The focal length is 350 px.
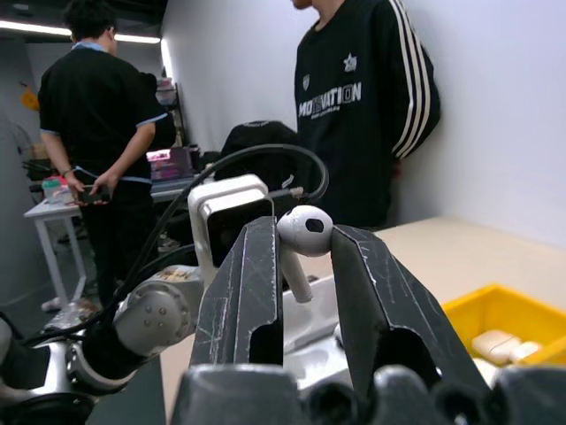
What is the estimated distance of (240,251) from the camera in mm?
76

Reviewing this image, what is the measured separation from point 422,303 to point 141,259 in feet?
0.76

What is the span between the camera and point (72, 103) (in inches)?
48.69

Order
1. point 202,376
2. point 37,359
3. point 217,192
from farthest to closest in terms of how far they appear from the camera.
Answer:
point 37,359 → point 217,192 → point 202,376

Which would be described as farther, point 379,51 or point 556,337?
point 379,51

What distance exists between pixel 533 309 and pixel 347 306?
1.495 feet

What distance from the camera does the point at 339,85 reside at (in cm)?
96.9

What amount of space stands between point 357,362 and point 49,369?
1.024 feet

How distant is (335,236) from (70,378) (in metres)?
0.30

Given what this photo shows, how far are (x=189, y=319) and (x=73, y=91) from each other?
4.139ft

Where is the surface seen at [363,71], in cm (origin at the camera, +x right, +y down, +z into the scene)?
(22.7, -37.2, 92.5)

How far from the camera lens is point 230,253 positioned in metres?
0.08

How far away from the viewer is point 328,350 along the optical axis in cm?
44.4

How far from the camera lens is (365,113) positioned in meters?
0.95

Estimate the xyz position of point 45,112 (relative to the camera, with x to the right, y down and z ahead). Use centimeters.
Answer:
(-86.6, -36.9, 128.7)

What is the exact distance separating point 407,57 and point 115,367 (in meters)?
0.93

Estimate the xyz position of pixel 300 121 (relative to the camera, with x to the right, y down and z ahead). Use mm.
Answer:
(73, -293, 1145)

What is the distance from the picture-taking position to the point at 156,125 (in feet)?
4.42

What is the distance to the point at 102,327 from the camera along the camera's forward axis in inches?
11.18

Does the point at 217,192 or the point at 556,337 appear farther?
the point at 556,337

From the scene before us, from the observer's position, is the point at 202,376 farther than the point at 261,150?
No

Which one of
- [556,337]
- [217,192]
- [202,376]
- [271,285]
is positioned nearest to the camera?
[202,376]

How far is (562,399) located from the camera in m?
0.04
